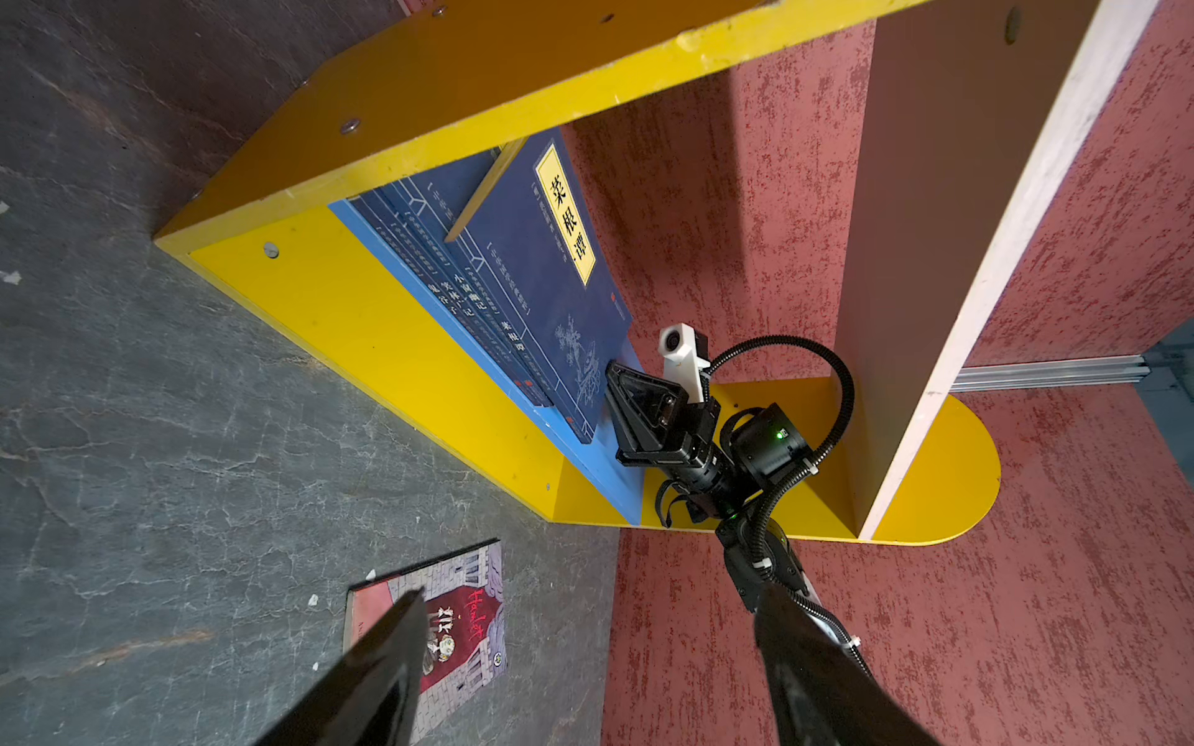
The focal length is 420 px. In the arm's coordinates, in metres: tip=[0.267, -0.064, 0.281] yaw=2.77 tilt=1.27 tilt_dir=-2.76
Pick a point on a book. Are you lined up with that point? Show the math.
Book: pixel (458, 581)
Going straight down, the gripper lands at: (49, 550)
Offset right in the picture ≈ 0.288 m
Offset up in the picture ≈ -0.064 m
Picture right, in the arm's axes = (cos(yaw), sin(yaw)) = (cos(2.77), sin(2.77)) = (-0.932, 0.363)
Picture up, in the arm's axes = (-sin(yaw), cos(yaw)) = (-0.363, -0.932)
Move = offset right * picture right + offset up * picture up = 0.288 * (-0.932, 0.363) + (-0.064) * (-0.363, -0.932) = (-0.245, 0.164) m
Target = tip + move = (0.267, -0.064) + (-0.245, 0.164) = (0.022, 0.100) m
Length of the move = sqrt((-0.245)^2 + 0.164^2) = 0.295 m
Lined up (within 0.02 m)? 0.295 >= 0.02, so no
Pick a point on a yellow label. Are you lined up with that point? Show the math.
Yellow label: pixel (557, 190)
Going straight down, the gripper lands at: (49, 550)
Offset right in the picture ≈ 0.130 m
Offset up in the picture ≈ 0.211 m
Picture right, in the arm's axes = (cos(yaw), sin(yaw)) = (cos(2.77), sin(2.77)) = (-0.932, 0.363)
Picture up, in the arm's axes = (-sin(yaw), cos(yaw)) = (-0.363, -0.932)
Move = offset right * picture right + offset up * picture up = 0.130 * (-0.932, 0.363) + 0.211 * (-0.363, -0.932) = (-0.198, -0.149) m
Target = tip + move = (0.267, -0.064) + (-0.198, -0.149) = (0.069, -0.213) m
Length of the move = sqrt((-0.198)^2 + (-0.149)^2) = 0.248 m
Lined up (within 0.02 m)? 0.248 >= 0.02, so no
